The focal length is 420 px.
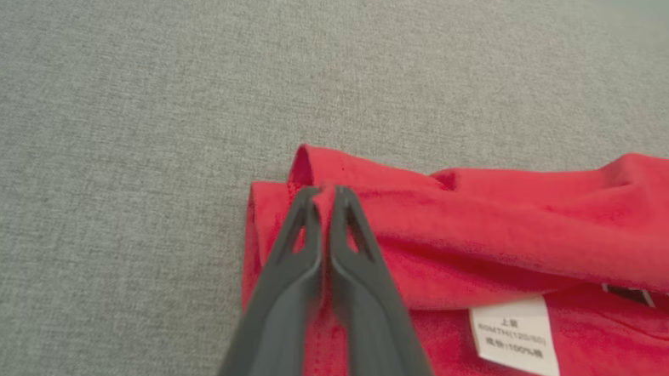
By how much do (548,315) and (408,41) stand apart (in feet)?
0.52

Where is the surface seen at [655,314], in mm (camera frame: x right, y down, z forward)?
(121, 48, 160)

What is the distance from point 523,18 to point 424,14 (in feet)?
0.27

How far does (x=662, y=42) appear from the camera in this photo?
338 mm

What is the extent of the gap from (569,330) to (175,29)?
20.7cm

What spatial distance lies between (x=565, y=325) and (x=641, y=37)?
294mm

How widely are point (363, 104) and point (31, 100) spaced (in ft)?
0.45

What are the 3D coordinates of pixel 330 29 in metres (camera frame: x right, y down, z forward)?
(-0.002, -0.086, 0.224)

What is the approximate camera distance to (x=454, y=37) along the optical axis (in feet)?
0.83

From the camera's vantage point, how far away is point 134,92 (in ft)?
0.55

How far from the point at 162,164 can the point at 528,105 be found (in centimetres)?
19.0

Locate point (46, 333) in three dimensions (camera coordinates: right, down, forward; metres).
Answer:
(-0.083, 0.043, 0.115)

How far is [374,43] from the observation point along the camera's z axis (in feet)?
0.74

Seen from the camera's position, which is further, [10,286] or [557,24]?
[557,24]

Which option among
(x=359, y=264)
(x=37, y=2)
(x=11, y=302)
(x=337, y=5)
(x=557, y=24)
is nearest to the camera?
(x=359, y=264)

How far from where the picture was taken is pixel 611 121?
9.57 inches

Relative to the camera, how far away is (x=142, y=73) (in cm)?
17.4

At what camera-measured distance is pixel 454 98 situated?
217mm

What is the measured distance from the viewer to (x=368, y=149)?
0.18m

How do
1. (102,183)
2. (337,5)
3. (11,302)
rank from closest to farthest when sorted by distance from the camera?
1. (11,302)
2. (102,183)
3. (337,5)

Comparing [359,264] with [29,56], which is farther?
[29,56]

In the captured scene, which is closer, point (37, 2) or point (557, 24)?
point (37, 2)

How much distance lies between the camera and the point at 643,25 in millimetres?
348
